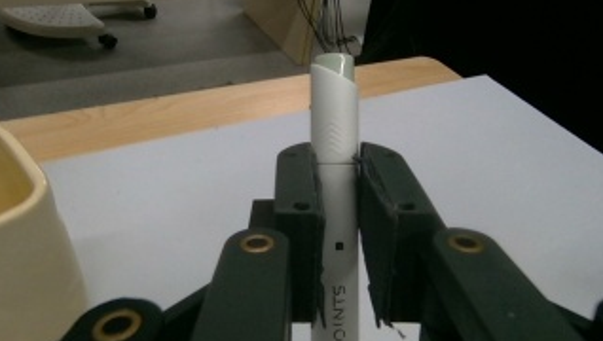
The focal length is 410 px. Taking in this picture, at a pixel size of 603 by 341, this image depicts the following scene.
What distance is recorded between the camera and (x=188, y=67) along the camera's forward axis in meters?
1.621

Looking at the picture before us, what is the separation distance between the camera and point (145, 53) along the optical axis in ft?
5.389

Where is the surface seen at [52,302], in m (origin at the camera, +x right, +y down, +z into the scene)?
(-0.128, 0.067, 0.210)

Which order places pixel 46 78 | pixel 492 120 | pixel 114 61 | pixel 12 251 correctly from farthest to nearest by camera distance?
pixel 114 61, pixel 46 78, pixel 492 120, pixel 12 251

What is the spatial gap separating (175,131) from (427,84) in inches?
13.82

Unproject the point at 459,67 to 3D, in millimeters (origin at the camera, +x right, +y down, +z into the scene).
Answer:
(583, -382, 1512)

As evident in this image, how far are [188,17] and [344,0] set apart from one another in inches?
29.40

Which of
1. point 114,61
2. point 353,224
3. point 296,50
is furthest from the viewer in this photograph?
point 296,50

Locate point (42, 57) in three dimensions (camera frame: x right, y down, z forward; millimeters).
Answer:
(-980, -427, 1516)

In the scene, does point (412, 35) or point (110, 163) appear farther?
point (412, 35)

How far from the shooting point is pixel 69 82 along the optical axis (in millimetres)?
1434

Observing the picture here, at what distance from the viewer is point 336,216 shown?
0.314 ft

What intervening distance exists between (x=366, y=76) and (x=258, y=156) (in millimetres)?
249

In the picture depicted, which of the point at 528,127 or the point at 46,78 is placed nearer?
the point at 528,127

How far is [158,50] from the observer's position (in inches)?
66.24

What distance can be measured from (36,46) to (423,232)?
1895 mm

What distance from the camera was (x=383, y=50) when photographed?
1487 mm

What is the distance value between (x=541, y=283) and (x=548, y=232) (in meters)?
0.064

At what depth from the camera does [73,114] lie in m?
0.412

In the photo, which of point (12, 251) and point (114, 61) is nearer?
point (12, 251)

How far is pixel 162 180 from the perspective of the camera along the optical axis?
34.0 centimetres

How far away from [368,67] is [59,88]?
49.27 inches

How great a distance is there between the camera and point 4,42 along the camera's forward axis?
1552 millimetres
